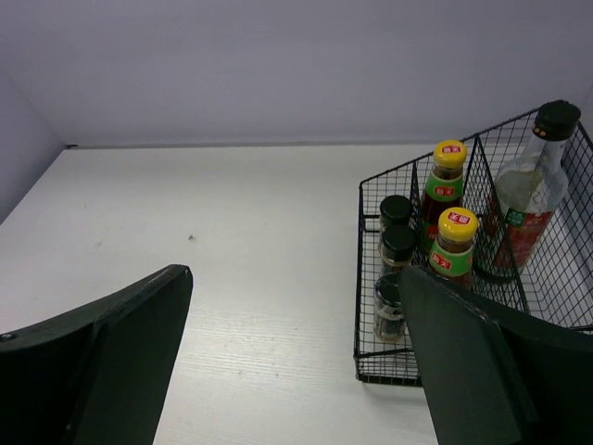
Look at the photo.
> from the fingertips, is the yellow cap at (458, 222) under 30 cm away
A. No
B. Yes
B
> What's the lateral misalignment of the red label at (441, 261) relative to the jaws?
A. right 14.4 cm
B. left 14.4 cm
A
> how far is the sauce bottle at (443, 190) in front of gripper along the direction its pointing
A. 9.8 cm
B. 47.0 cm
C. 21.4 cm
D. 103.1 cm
C
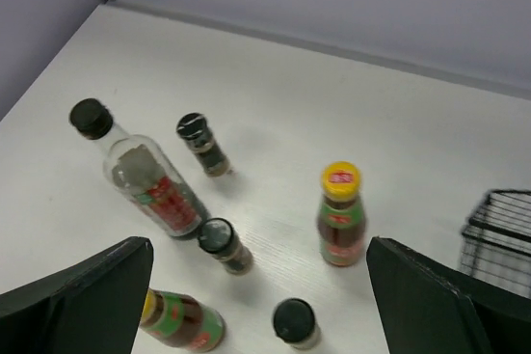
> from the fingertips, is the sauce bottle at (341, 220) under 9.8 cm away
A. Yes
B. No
B
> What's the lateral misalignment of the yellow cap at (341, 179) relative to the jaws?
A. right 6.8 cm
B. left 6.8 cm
A
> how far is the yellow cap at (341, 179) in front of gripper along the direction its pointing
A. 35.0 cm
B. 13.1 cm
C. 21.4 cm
B
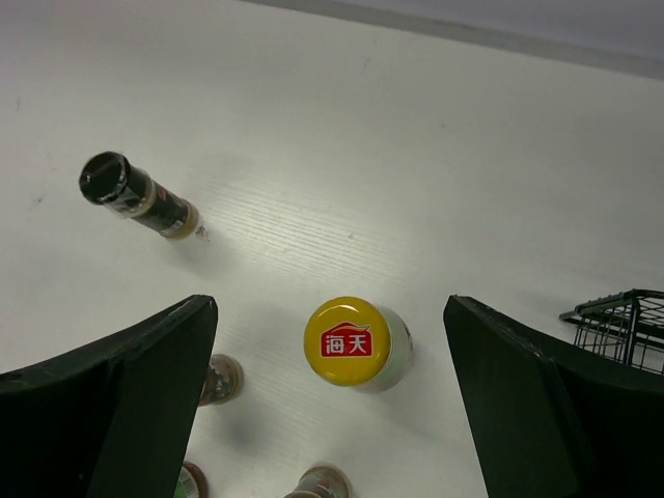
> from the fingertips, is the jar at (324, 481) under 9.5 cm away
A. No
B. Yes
A
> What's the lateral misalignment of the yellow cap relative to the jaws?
Right 0.7 cm
